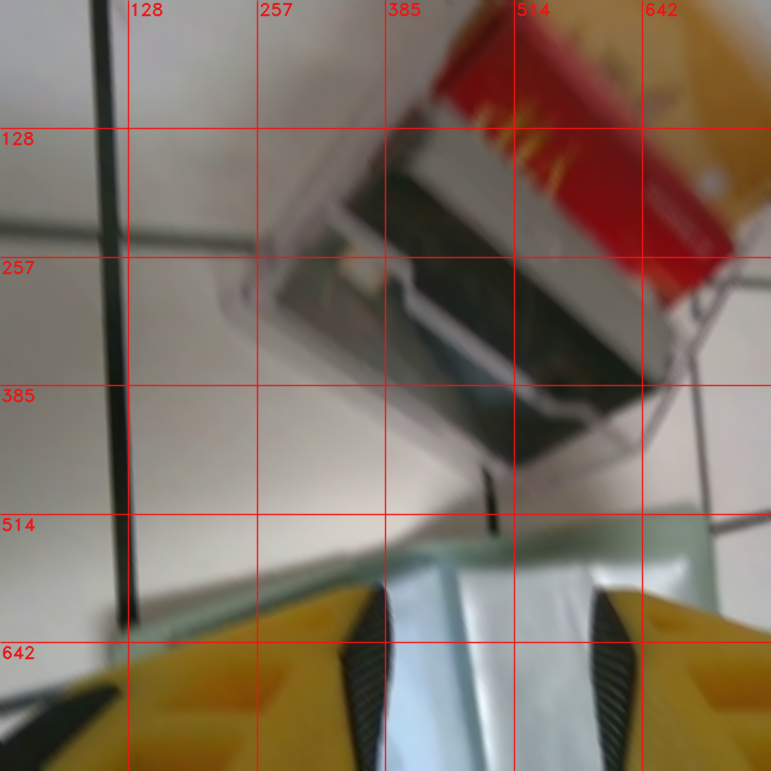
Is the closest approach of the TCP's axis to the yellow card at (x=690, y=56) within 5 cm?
No.
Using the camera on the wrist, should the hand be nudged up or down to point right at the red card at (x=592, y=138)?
Up, in its own frame.
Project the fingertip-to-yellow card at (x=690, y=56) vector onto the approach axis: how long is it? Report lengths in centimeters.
About 11.1 cm, forward only.
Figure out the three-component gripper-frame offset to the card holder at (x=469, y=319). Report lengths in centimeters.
That's 0.5 cm left, 1.7 cm up and 7.4 cm forward.
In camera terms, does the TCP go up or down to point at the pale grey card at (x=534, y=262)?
Up, in the image.
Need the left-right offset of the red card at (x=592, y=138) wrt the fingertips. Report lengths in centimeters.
About 2.5 cm right, I think.
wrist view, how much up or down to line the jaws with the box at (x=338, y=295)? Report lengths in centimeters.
Should be 2.2 cm up.
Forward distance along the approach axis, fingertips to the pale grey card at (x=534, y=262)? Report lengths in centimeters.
Looks like 7.2 cm.
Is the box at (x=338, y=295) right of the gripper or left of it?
Left.
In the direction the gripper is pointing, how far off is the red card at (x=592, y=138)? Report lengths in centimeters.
Around 10.0 cm forward.
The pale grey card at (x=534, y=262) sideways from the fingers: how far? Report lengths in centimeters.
From here, 1.0 cm right.
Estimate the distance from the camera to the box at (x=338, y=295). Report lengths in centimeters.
Looks like 15.4 cm.
